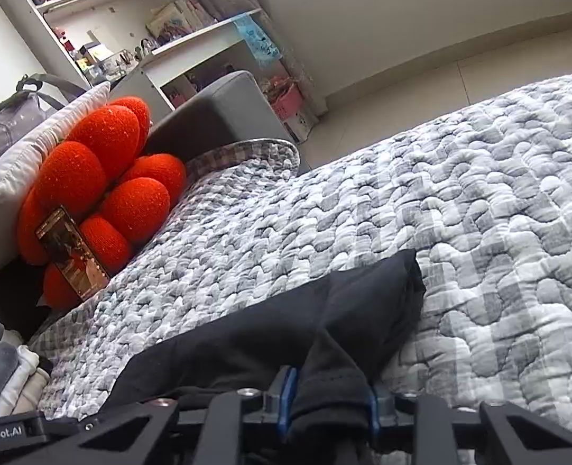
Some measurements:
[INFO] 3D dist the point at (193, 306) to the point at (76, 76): 53 inches
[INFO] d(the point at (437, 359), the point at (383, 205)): 6 inches
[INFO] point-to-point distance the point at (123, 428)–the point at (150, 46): 78 inches
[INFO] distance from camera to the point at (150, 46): 66 inches
